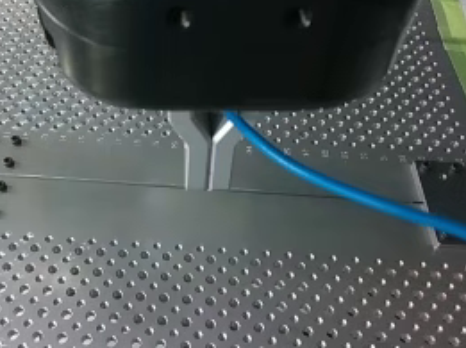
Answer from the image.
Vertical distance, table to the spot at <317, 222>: 0 centimetres.
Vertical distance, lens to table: 44 centimetres.
